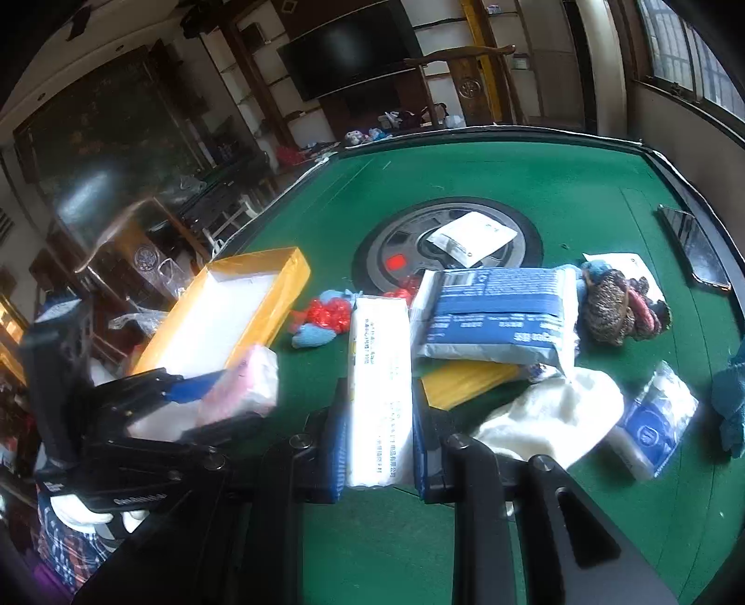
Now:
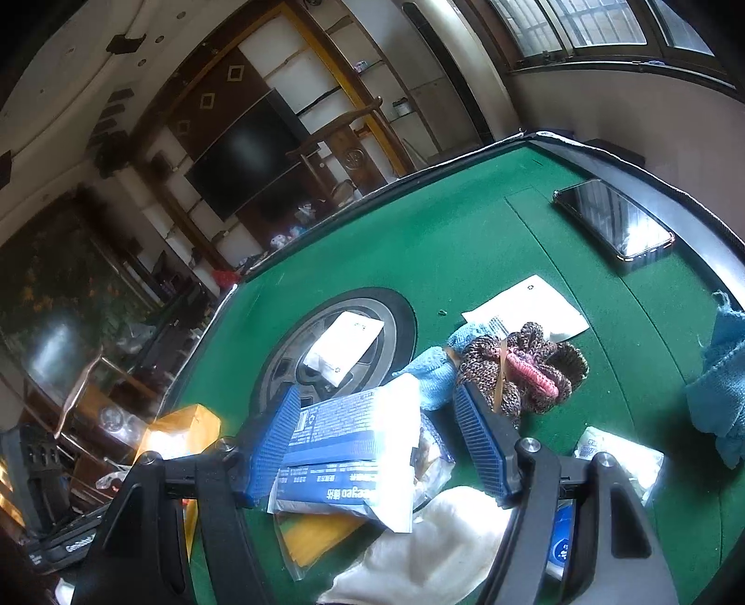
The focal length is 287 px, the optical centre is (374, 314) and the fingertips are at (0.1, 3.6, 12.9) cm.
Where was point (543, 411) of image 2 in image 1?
[638, 339]
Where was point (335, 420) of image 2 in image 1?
[515, 283]
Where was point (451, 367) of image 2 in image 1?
[584, 283]
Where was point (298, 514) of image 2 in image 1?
[444, 362]
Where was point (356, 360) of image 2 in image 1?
[489, 253]
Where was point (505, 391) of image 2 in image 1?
[628, 310]
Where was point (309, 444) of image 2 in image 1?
[483, 297]
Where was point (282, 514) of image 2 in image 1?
[424, 360]
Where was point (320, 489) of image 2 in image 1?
[505, 332]
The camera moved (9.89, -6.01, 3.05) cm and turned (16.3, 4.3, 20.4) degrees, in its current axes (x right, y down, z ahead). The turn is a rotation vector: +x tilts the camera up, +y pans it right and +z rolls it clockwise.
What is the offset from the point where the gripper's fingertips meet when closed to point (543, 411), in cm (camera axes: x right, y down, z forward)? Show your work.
Match in image 1: (638, 339)
Lens distortion: too large to triangulate
Estimated depth ≈ 12.8 cm
Right of the camera ≈ 9.1 cm
Down from the camera ≈ 5.2 cm
Offset = (right, down, depth) − fingertips = (9.1, 5.2, 12.8) − (0.1, 3.6, 12.9) = (9.0, 1.6, -0.1) cm
Between the fingers? no
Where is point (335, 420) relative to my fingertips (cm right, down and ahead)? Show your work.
Match in image 1: (515, 283)
Lens distortion: too large to triangulate
Estimated depth ≈ 15.3 cm
Right of the camera ≈ -2.2 cm
Down from the camera ≈ 6.0 cm
Offset = (right, down, depth) − fingertips = (-2.2, 6.0, 15.3) − (0.1, 3.6, 12.9) = (-2.3, 2.4, 2.4) cm
Between the fingers? no
